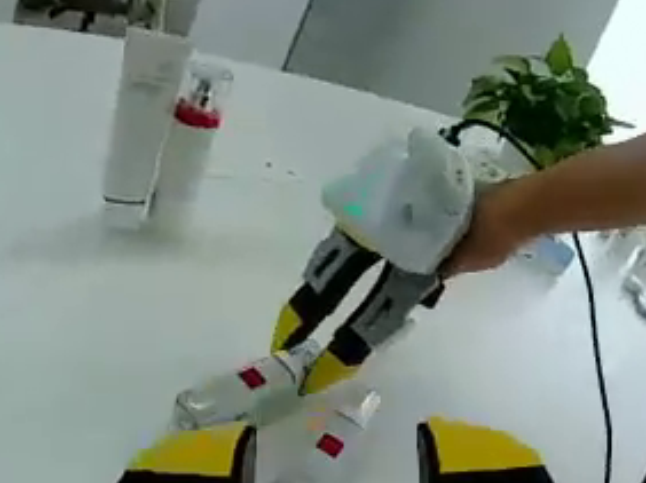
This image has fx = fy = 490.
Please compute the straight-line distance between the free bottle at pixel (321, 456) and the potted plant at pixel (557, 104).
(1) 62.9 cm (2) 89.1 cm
(2)

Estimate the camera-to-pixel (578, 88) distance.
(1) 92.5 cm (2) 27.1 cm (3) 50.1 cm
(1)

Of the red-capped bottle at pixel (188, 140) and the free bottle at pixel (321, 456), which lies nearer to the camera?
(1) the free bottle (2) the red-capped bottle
(1)

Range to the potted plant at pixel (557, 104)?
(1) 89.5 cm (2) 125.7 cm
(1)

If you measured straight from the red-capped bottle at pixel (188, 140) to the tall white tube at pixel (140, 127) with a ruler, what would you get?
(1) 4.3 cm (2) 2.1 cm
(1)

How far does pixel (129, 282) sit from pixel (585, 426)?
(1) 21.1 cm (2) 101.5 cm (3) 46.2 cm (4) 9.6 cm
(3)

